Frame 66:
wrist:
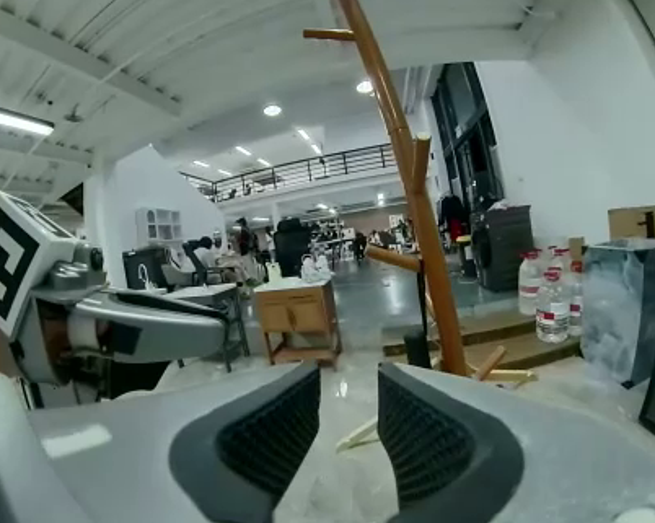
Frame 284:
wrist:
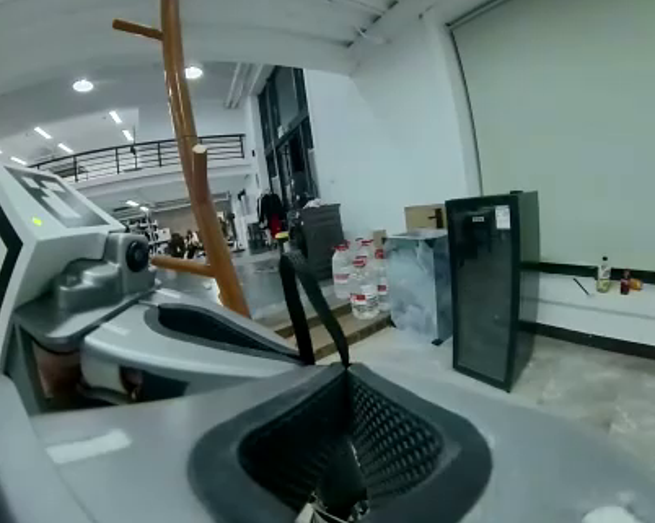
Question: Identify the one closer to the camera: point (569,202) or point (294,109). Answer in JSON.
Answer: {"answer": "point (569,202)"}

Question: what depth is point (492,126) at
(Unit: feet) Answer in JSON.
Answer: {"answer_ft": 4.8}

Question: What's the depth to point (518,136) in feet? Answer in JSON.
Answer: {"answer_ft": 4.3}

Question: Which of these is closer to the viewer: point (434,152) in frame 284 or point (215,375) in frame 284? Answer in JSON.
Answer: {"answer": "point (215,375) in frame 284"}

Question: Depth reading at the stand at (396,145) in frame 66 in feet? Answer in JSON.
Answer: {"answer_ft": 1.0}

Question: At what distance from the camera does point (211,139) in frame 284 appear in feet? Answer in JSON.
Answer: {"answer_ft": 20.1}

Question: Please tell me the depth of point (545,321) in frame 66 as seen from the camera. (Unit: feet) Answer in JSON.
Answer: {"answer_ft": 4.5}

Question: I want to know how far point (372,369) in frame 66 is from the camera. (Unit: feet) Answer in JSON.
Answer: {"answer_ft": 6.1}

